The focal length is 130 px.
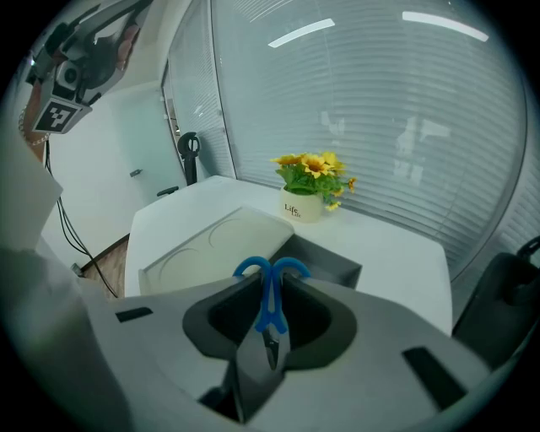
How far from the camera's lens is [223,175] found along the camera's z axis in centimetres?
81.5

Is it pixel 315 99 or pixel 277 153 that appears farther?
pixel 277 153

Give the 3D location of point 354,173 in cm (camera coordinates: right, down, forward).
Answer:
(23.6, -11.7, 31.8)

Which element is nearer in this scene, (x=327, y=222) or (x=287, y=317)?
(x=287, y=317)

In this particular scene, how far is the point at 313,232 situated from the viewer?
0.295 meters

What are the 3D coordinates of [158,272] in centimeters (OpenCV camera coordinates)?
(-17.7, 9.1, 15.1)

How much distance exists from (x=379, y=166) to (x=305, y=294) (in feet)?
1.185

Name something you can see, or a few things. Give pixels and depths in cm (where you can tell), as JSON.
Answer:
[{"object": "open grey container", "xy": [325, 261], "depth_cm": 19.3}, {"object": "white lid", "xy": [207, 249], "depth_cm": 18.8}, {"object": "white table", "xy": [396, 252]}]

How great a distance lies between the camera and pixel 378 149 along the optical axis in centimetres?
24.2

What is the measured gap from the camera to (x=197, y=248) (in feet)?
0.625

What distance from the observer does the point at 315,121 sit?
0.309 meters

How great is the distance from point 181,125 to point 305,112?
1337 millimetres

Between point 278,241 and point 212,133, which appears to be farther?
point 212,133

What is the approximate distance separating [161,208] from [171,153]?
1876mm

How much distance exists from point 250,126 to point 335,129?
0.347 meters

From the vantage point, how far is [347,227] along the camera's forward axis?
29.4cm

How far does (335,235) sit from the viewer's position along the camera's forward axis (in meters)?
0.277

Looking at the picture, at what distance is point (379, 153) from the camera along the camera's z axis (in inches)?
9.67
